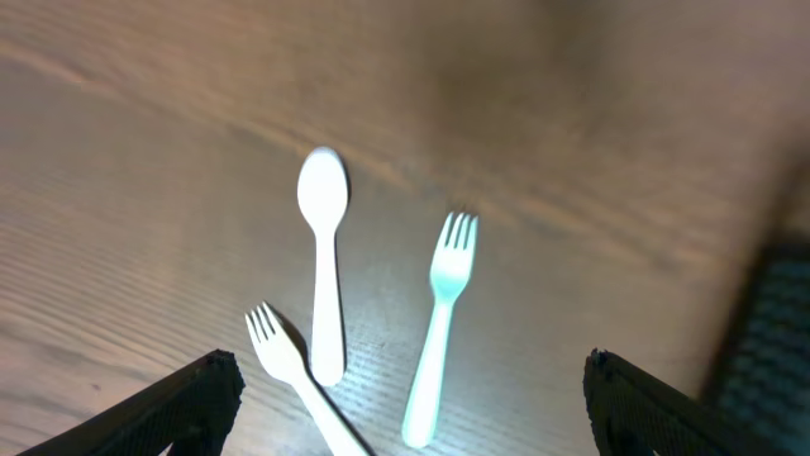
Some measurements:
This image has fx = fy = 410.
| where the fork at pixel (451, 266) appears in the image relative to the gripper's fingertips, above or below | above |
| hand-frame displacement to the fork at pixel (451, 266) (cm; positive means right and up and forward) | 3, -7, 16 |
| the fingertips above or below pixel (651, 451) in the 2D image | above |
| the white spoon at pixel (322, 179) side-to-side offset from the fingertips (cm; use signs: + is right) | -6 |
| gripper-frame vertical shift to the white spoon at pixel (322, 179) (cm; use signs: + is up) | -2 |
